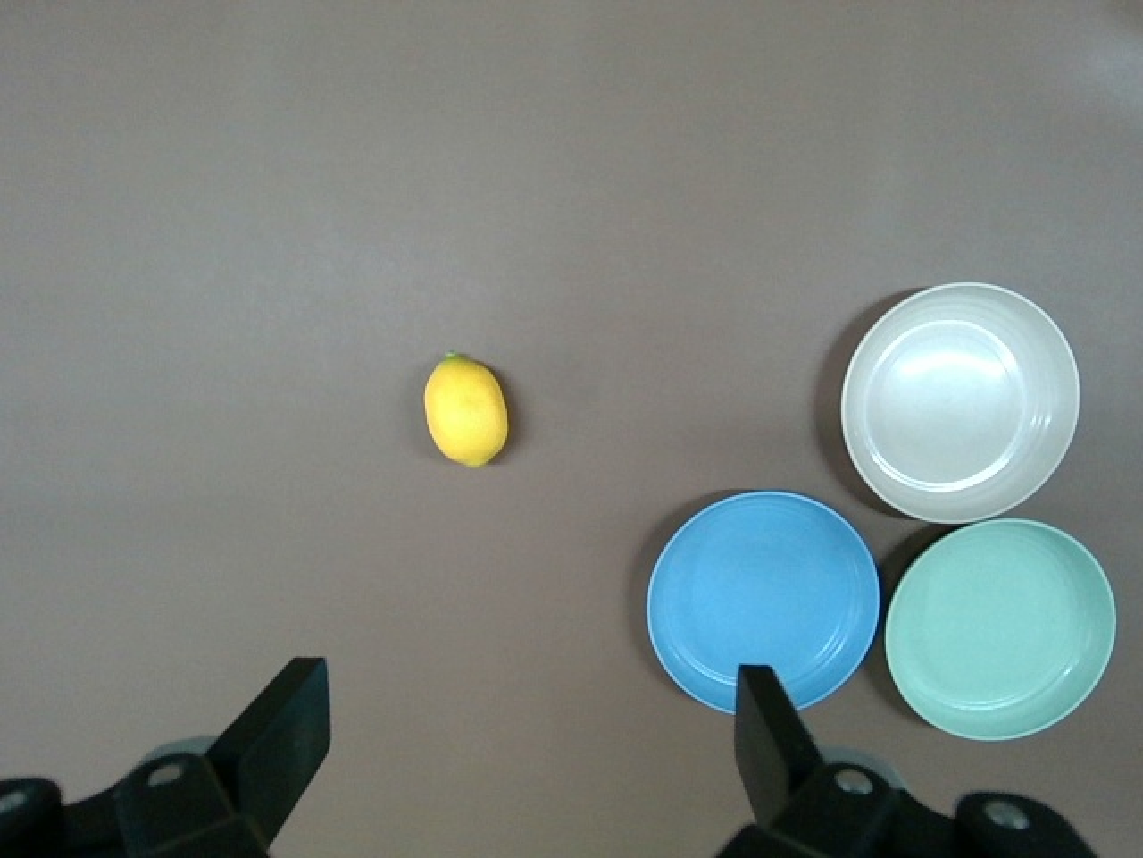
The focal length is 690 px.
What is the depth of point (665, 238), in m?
0.572
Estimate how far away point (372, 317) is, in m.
0.578
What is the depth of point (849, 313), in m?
0.578
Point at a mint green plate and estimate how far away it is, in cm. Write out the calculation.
Location: (1002, 615)
Edges: (1001, 519), (1001, 739)
Span in the image = 739 - 519 = 220 px
Physical span: about 19.6 cm
Distance from the camera = focal length * physical span / span in the image = 690 * 19.6 / 220 = 61.5 cm
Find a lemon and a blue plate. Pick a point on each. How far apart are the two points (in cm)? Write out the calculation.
Lemon: pixel (467, 412), depth: about 52.9 cm
Blue plate: pixel (763, 580), depth: about 59.7 cm
Difference in the image plane: about 28.3 cm
Depth difference = 59.7 - 52.9 = 6.8 cm
Straight-line distance = sqrt(difference in the image plane^2 + depth difference^2) = sqrt(28.3^2 + 6.8^2) = 29.1 cm
